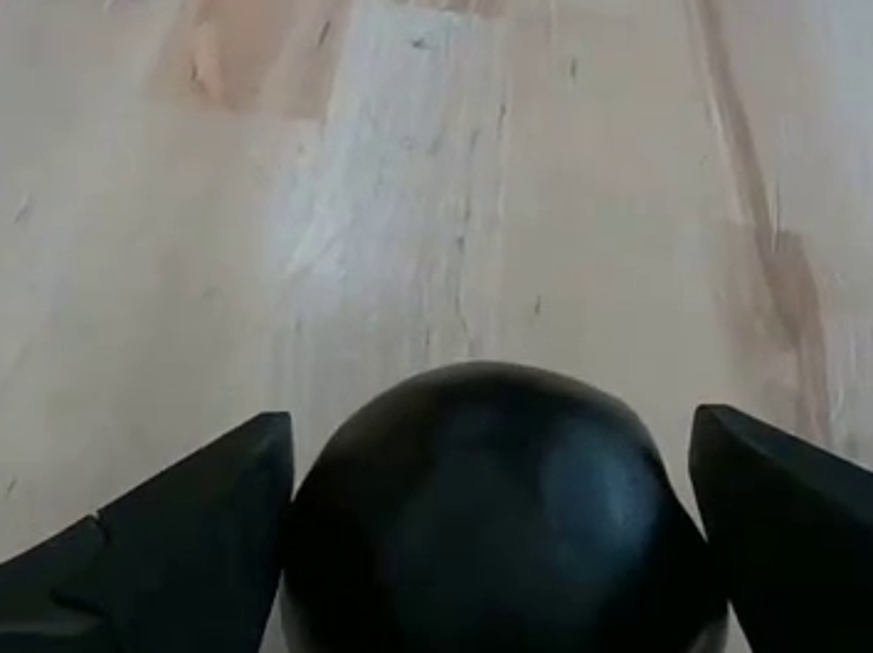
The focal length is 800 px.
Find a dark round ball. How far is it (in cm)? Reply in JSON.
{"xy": [506, 595], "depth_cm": 8.5}
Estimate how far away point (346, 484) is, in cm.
9.6
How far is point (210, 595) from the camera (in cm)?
7.6
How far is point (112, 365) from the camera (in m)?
0.15
